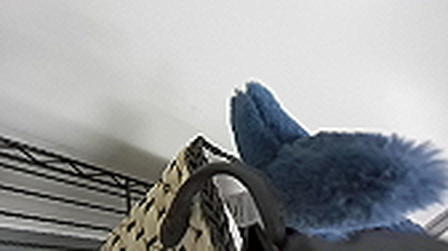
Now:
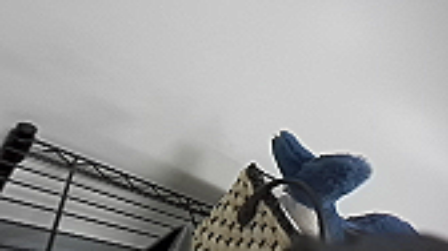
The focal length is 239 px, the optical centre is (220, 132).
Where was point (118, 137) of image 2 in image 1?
[5, 85]
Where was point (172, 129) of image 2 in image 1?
[95, 79]
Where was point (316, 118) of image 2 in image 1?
[305, 79]
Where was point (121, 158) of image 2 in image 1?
[17, 118]
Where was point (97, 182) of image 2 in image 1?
out of view
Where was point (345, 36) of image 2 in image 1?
out of view
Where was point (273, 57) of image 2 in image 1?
out of view
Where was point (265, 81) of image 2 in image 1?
[238, 16]
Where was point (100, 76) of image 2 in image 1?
out of view
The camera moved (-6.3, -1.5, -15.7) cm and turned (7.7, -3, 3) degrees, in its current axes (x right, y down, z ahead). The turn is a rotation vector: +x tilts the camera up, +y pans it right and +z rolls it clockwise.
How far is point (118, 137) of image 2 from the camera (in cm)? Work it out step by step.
Match in image 1: (5, 85)
Lens distortion: small
Corrected for the turn = (5, 85) rotated by (-7.7, 3, -3) degrees = (28, 129)
Parallax in x = 28 - 118 = -90 px
Pixels from centre = 28 - 220 = -192 px
Depth = (focal length * move right - pixels from centre * move ahead) / parallax = (239 * (-6.3) - (-192) * (-15.7)) / (-90) = (-1505.7 - 3014.4) / (-90) = -4520.1 / (-90) = 50.2 cm
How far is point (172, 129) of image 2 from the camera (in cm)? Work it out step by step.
Match in image 1: (95, 79)
Lens distortion: small
Corrected for the turn = (95, 79) rotated by (-7.7, 3, -3) degrees = (111, 119)
Parallax in x = 111 - 172 = -61 px
Pixels from centre = 111 - 220 = -109 px
Depth = (focal length * move right - pixels from centre * move ahead) / parallax = (239 * (-6.3) - (-109) * (-15.7)) / (-61) = (-1505.7 - 1711.3) / (-61) = -3217 / (-61) = 52.7 cm
